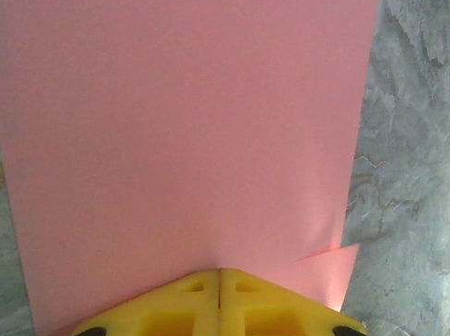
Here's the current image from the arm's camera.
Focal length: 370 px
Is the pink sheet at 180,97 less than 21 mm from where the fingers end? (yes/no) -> No
